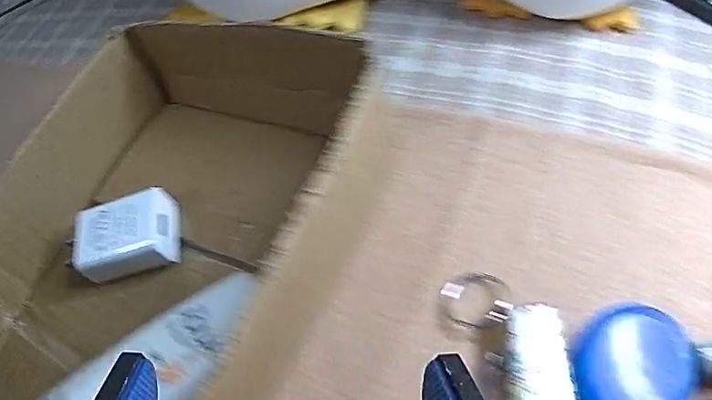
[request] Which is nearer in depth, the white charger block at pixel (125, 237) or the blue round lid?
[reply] the blue round lid
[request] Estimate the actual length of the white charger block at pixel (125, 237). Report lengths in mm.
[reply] 56 mm
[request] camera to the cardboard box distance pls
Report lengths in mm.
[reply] 304 mm
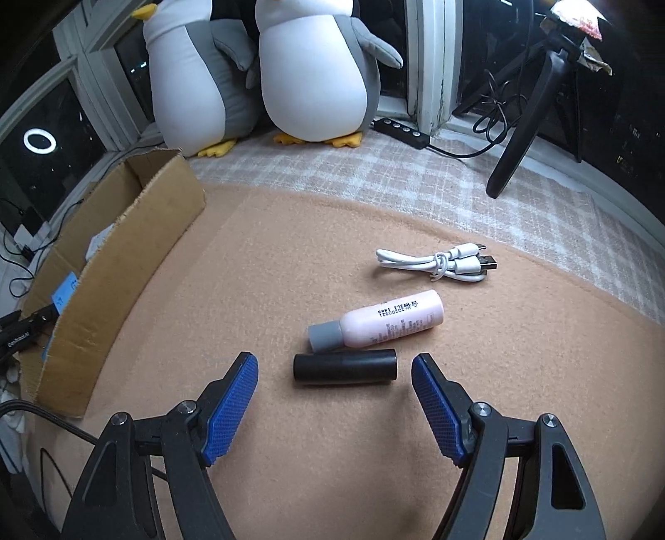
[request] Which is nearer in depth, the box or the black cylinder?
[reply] the black cylinder
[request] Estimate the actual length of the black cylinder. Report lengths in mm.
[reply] 52 mm
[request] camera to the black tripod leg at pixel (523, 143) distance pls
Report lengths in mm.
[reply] 144 mm
